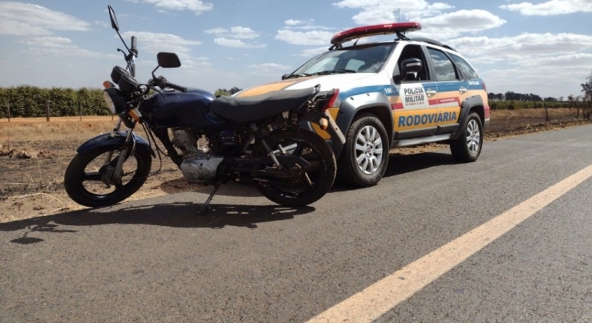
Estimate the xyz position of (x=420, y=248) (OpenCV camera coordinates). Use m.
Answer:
(0.91, 0.64, 3.39)

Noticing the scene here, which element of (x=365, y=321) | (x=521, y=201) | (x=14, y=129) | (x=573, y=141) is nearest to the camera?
(x=365, y=321)

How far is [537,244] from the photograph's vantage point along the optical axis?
3471 millimetres

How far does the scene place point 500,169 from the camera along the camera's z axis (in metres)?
6.83

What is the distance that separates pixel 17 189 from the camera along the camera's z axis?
5.81 m

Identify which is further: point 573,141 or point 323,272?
point 573,141

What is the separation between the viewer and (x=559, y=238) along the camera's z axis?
11.9ft

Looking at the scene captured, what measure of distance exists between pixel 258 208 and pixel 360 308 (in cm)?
236

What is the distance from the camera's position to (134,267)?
308cm

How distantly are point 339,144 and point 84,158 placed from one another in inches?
104

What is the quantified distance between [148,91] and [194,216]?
1378 mm

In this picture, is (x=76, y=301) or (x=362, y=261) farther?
(x=362, y=261)

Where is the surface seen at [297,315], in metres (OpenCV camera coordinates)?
(0.01, 0.79, 2.39)

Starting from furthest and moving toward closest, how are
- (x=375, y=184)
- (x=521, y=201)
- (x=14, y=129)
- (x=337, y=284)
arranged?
(x=14, y=129) → (x=375, y=184) → (x=521, y=201) → (x=337, y=284)

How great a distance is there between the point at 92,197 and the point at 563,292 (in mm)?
4173

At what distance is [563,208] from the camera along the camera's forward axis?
4.51m

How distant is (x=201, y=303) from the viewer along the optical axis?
2.54 m

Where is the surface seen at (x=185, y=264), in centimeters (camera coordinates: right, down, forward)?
(-74, 69, 312)

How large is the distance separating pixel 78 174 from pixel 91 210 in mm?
373

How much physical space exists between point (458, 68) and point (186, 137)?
4939 mm

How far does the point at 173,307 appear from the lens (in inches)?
98.2

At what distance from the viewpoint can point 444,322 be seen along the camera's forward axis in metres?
2.30
